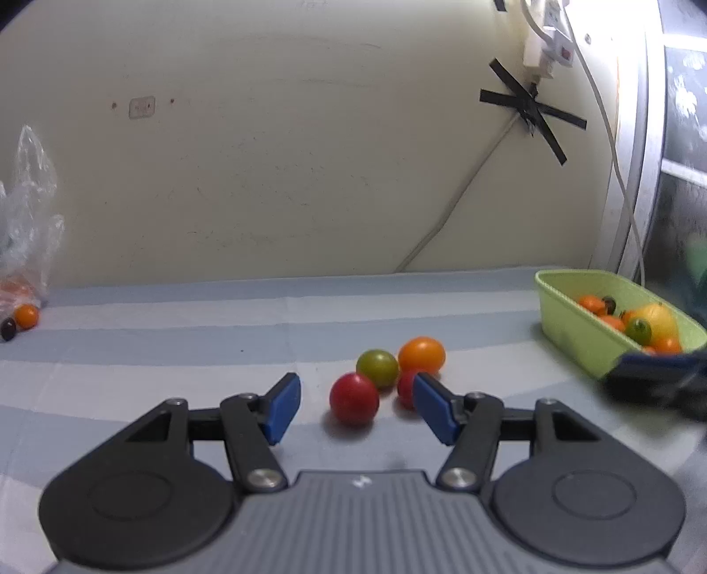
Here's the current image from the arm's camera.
What distance separates the table located at (x=177, y=353) from the camera?
About 23.0 cm from the camera.
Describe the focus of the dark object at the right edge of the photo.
Blurry and out of focus
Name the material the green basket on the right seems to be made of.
Plastic
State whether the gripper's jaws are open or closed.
The gripper's jaws are open, with a gap between them.
the depth at the spot at pixel (x=453, y=355)?
Looks like 25.8 cm.
